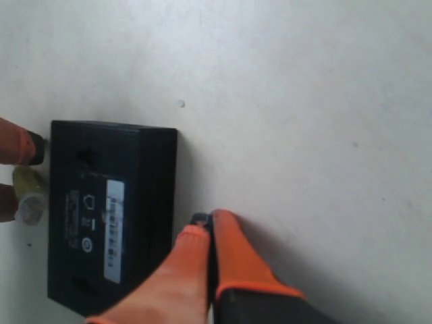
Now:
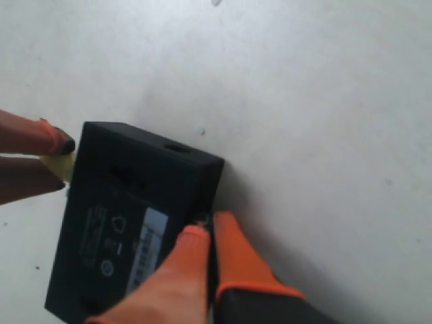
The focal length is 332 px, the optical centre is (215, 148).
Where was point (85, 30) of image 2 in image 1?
[70, 10]
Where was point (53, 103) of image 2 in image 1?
[41, 84]
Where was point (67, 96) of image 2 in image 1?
[53, 76]
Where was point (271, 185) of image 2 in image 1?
[246, 153]
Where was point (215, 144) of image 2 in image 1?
[194, 116]
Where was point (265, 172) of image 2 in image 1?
[241, 140]
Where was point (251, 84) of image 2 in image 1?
[227, 55]
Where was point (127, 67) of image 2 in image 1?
[110, 45]
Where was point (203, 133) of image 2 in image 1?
[183, 105]
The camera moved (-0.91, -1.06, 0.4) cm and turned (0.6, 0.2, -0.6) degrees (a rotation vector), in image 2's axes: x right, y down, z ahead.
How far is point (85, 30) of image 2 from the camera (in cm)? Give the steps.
Match in image 1: (70, 10)
Lens distortion: small
Corrected for the turn = (70, 10) rotated by (-0.6, -0.2, 0.6) degrees = (71, 12)
Disparity in y = 12 - 30 = -18 px
Pixels from centre = 12 - 148 = -136 px
Depth = (focal length * move down - pixels from centre * move ahead) / disparity = (332 * (-1.06) - (-136) * 0.4) / (-18) = (-351.92 - (-54.4)) / (-18) = -297.52 / (-18) = 16.5 cm
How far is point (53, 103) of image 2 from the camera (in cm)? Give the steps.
Match in image 1: (41, 84)
Lens distortion: small
Corrected for the turn = (41, 84) rotated by (-0.6, -0.2, 0.6) degrees = (41, 86)
Disparity in y = 86 - 103 = -17 px
Pixels from centre = 86 - 148 = -62 px
Depth = (focal length * move down - pixels from centre * move ahead) / disparity = (332 * (-1.06) - (-62) * 0.4) / (-17) = (-351.92 - (-24.8)) / (-17) = -327.12 / (-17) = 19.2 cm
